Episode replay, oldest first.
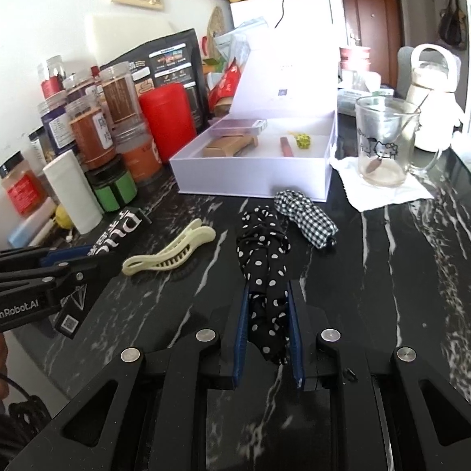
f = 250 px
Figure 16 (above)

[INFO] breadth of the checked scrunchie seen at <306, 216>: 3.0 centimetres
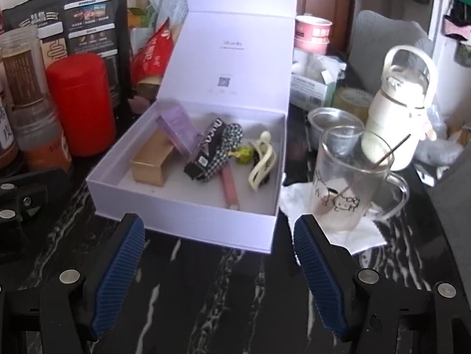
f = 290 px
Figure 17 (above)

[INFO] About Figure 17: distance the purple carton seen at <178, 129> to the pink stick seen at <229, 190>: 11.1 centimetres
